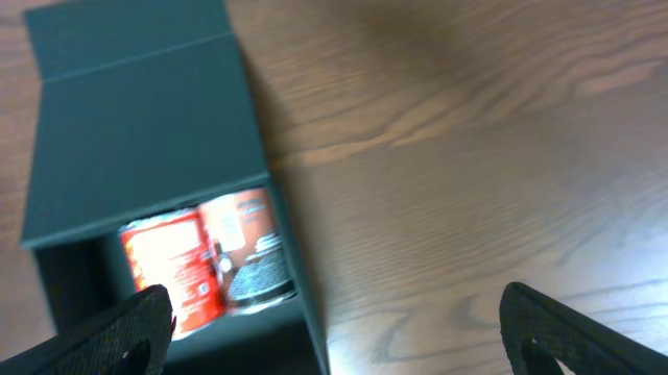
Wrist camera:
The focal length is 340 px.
How should the gripper move laterally to line up with the red can seen at 165,239: to the right or to the left?
left

which direction does the brown can seen at 240,224 need to go to line up with the gripper, right or left as seen in the picture?
right

Does moving the gripper forward 40 cm result in the fingertips stopping short of the brown can seen at 240,224?
nope

